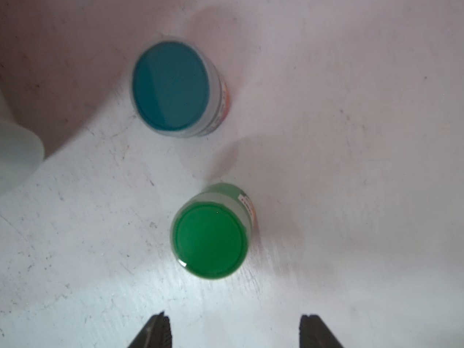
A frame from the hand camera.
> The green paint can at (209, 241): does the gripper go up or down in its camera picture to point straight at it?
Up
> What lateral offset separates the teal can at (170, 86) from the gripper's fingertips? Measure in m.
Left by 0.03 m
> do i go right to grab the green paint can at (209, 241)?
Nope
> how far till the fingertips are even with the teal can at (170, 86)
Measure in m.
0.04 m
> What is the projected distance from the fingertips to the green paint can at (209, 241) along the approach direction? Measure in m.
0.02 m
